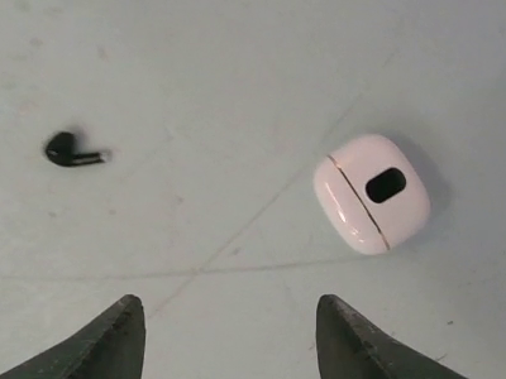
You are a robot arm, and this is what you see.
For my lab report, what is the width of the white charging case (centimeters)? Looks like 4.5 centimetres.
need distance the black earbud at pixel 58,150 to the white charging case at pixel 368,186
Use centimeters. 15.8 centimetres
